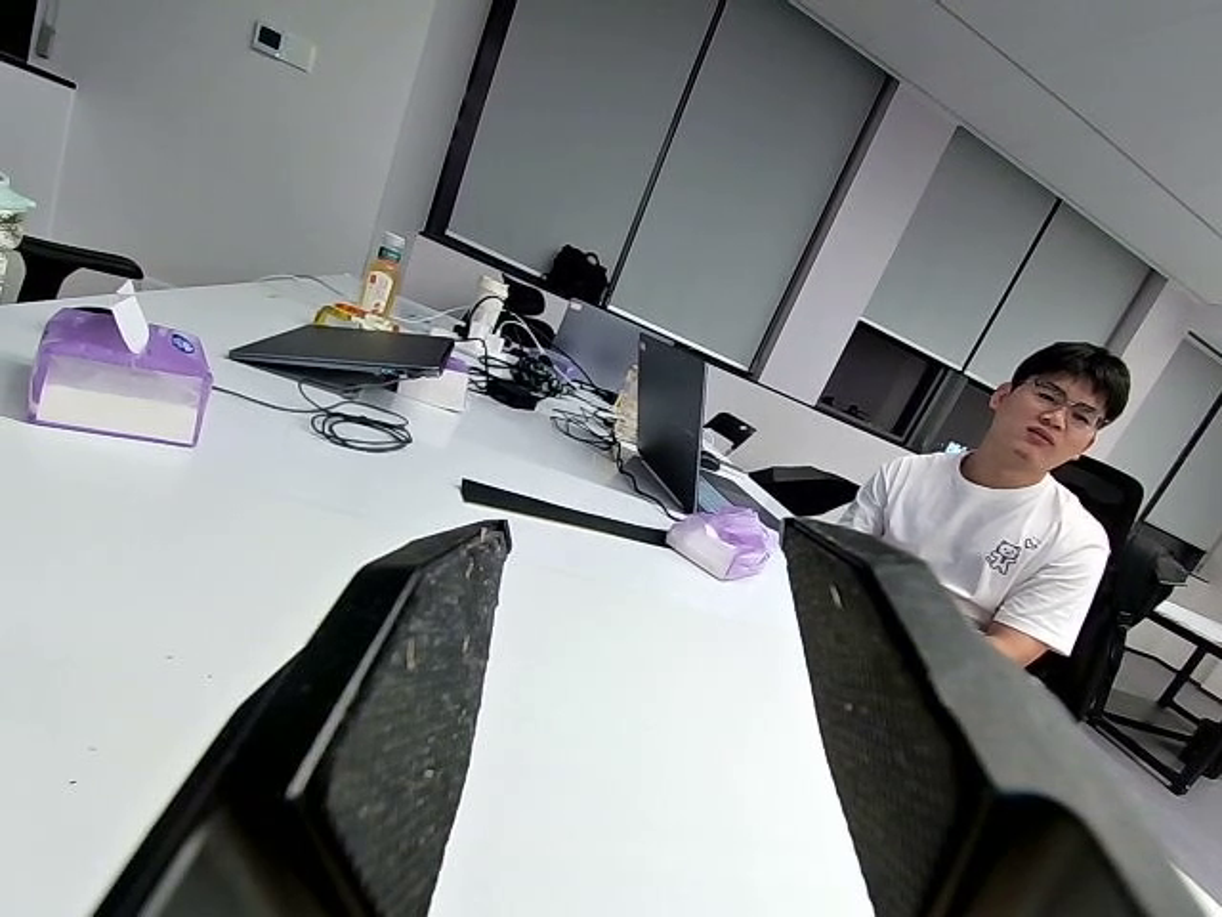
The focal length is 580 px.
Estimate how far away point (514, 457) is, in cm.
80.0
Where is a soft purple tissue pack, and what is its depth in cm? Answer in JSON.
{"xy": [96, 383], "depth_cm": 41.1}
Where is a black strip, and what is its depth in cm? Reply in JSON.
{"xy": [482, 495], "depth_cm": 61.8}
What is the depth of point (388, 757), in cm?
6.1
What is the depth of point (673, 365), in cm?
91.9
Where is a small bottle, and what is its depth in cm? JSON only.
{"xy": [384, 272], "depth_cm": 113.4}
